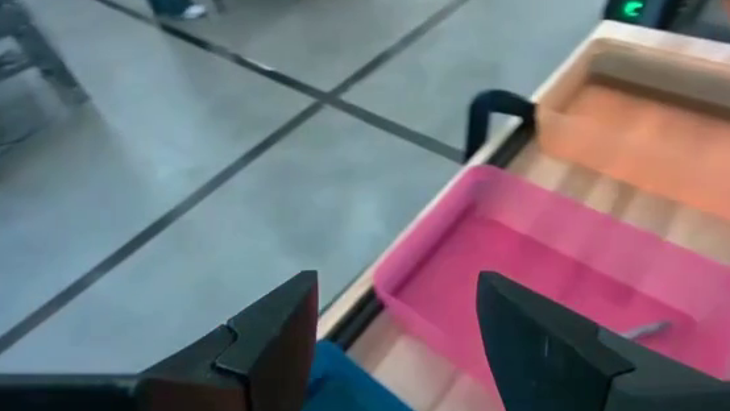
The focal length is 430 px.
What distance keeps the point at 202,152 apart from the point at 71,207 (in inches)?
25.23

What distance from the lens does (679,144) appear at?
0.524m

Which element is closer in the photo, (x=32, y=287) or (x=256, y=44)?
(x=32, y=287)

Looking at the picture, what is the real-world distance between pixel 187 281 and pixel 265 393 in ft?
5.555

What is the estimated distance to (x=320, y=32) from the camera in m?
2.791

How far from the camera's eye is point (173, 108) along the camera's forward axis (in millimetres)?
2420

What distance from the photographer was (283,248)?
1.639 m

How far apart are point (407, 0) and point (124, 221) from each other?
2.259 meters

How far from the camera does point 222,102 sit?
240.0 centimetres

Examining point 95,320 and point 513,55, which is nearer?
point 95,320

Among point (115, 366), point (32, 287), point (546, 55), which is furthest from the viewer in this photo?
point (546, 55)

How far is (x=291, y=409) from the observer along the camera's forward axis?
8.0cm

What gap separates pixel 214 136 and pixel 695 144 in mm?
2071

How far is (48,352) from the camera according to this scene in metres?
1.466

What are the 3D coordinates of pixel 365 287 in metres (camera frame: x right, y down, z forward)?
(0.001, 0.085, 0.436)

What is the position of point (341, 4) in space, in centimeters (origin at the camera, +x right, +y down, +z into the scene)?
(-16.2, -140.2, 301.5)

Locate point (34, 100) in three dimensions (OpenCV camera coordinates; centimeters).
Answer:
(-205.7, -65.2, 266.0)

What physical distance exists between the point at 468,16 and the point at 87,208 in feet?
7.748

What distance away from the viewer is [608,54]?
23.60 inches

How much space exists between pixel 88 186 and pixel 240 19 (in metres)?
1.640

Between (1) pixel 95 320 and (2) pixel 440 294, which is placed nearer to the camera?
(2) pixel 440 294

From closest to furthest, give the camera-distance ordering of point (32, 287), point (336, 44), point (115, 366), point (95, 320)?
point (115, 366) → point (95, 320) → point (32, 287) → point (336, 44)

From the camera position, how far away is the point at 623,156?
478mm
